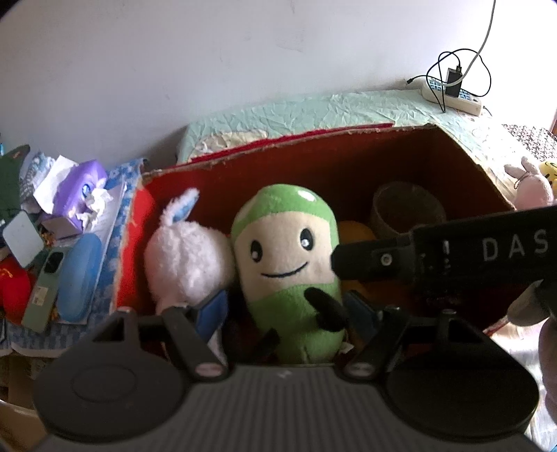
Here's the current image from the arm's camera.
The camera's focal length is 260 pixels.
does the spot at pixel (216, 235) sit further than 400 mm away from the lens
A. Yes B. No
B.
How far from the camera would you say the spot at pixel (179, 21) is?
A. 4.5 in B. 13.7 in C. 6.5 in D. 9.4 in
B.
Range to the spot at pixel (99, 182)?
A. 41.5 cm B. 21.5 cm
A.
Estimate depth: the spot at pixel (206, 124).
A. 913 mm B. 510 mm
B.
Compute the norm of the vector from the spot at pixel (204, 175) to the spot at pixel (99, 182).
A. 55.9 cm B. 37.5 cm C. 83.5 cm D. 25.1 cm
B.
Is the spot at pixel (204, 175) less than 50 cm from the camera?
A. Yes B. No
A.
